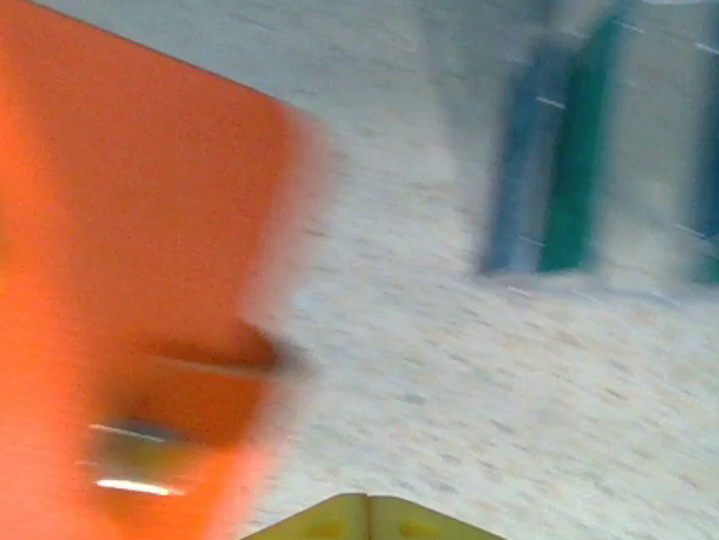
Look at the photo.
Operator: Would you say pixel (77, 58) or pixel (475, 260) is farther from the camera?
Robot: Pixel (475, 260)
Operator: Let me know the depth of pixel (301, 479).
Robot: 297 mm
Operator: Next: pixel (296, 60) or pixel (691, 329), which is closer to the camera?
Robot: Pixel (691, 329)
